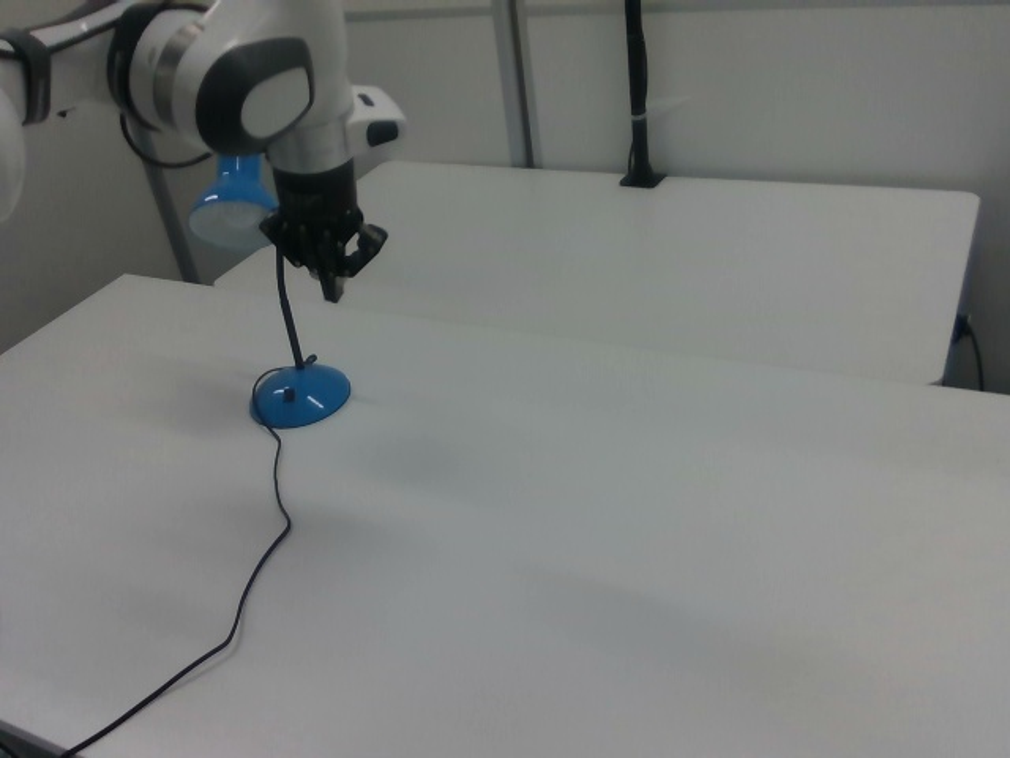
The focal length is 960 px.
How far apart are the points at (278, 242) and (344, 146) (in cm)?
15.5
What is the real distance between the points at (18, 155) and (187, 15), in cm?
22.5
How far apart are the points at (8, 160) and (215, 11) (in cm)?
22.5
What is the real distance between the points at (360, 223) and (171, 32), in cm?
25.9
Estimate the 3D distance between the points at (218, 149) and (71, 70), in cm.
12.1
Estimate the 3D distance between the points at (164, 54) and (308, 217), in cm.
21.0
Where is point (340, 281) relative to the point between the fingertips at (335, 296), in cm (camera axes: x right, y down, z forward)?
1.0, -1.2, -2.8
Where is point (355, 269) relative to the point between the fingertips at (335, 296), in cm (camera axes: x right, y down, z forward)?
3.0, -2.2, -5.4
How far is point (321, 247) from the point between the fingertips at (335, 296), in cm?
7.4
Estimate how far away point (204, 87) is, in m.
0.707
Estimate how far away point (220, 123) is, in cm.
72.3
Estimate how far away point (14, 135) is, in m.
0.583
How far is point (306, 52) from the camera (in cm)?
76.8
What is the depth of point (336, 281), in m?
0.988
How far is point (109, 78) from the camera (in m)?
0.749
